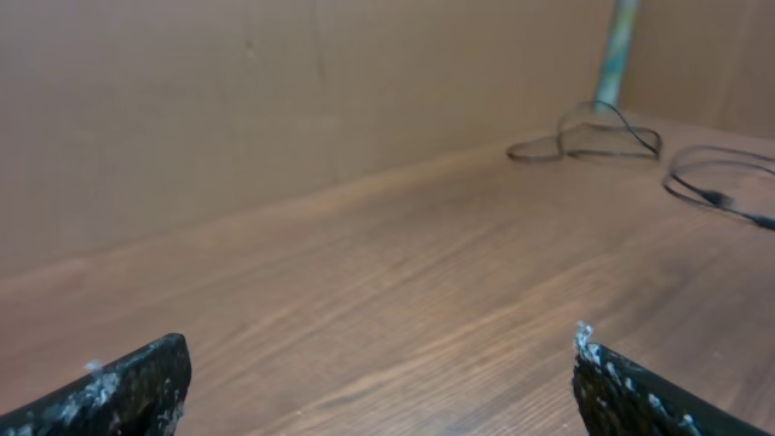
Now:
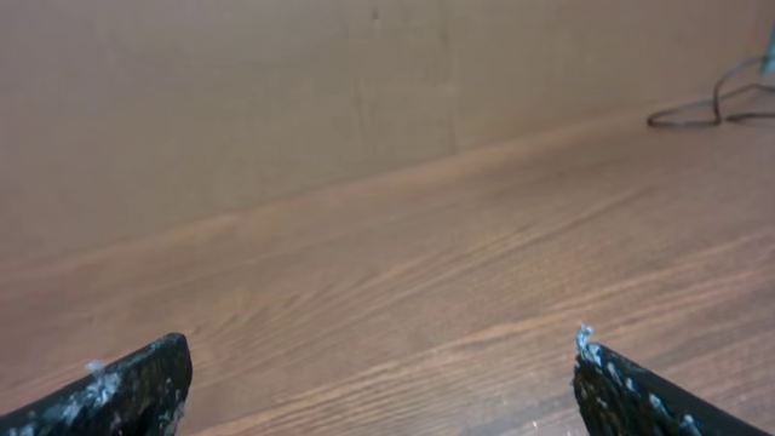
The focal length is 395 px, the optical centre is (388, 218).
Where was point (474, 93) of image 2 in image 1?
[352, 126]
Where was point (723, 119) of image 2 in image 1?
[565, 154]
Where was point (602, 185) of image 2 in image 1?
[467, 219]
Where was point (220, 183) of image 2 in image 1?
[63, 225]
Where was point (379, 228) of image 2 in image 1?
[252, 271]
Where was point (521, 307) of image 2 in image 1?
[388, 353]
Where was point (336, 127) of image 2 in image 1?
[205, 160]
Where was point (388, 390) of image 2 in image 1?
out of view
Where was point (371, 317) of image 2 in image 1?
[236, 380]
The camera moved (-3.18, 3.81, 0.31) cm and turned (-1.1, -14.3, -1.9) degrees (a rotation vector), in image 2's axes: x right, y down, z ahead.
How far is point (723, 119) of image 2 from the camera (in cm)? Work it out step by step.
Match in image 1: (565, 154)
Lens distortion: small
Corrected for the turn = (565, 154) rotated by (1.1, 14.3, 1.9) degrees = (705, 144)
Disparity in y = 144 - 119 = 25 px
Pixels from centre = 144 - 218 = -74 px
Depth = (focal length * move down - pixels from centre * move ahead) / disparity = (395 * 3.81 - (-74) * 0.31) / 25 = (1504.95 - (-22.94)) / 25 = 1527.89 / 25 = 61.1 cm
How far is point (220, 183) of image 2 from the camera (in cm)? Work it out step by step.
Match in image 1: (63, 225)
Lens distortion: small
Corrected for the turn = (63, 225) rotated by (1.1, 14.3, 1.9) degrees = (203, 209)
Disparity in y = 209 - 183 = 26 px
Pixels from centre = 209 - 218 = -9 px
Depth = (focal length * move down - pixels from centre * move ahead) / disparity = (395 * 3.81 - (-9) * 0.31) / 26 = (1504.95 - (-2.79)) / 26 = 1507.74 / 26 = 58.0 cm
